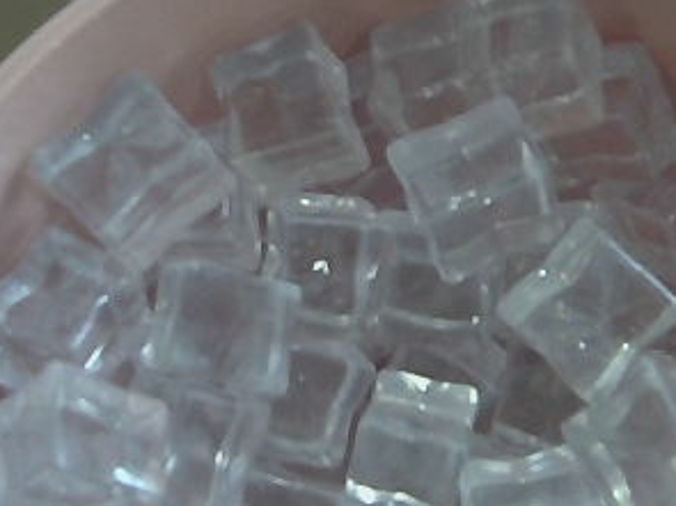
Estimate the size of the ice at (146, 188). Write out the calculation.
True size ≈ 2.5 cm
Opposite edges: (86, 119), (182, 230)
Size in the image = sqrt((182 - 86)^2 + (230 - 119)^2) = 147 px
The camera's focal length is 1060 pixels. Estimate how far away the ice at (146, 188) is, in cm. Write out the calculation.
Distance from the camera = focal length * true size / size in the image = 1060 * 2.5 / 147 = 18.0 cm
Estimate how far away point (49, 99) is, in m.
0.166
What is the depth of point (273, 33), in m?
0.192
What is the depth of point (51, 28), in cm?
15.5
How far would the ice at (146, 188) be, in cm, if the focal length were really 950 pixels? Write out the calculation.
Distance from the camera = focal length * true size / size in the image = 950 * 2.5 / 147 = 16.2 cm
